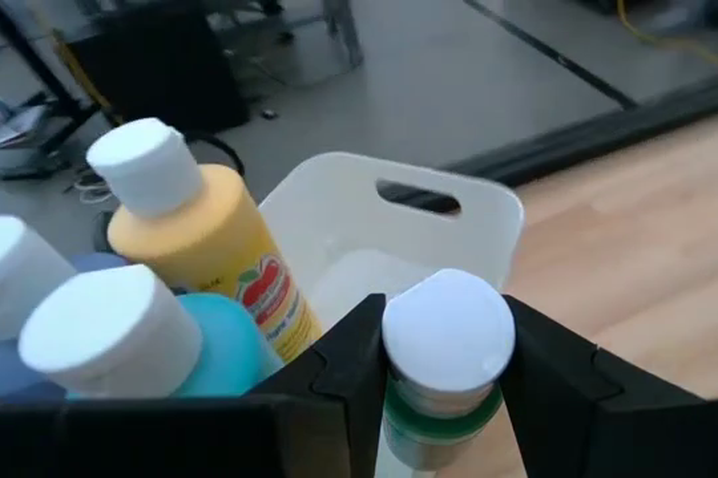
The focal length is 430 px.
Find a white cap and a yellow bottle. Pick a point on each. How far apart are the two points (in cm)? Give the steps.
White cap: pixel (111, 333), depth ≈ 8.1 cm
Yellow bottle: pixel (188, 226), depth ≈ 13.8 cm
Difference across the image ≈ 2.6 cm
Depth difference = 13.8 − 8.1 = 5.7 cm
Distance = √(difference across the image² + depth difference²) = √(2.6² + 5.7²) = 6.3 cm
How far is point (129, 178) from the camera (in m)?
0.131
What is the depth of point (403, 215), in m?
0.279
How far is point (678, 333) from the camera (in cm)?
23.5
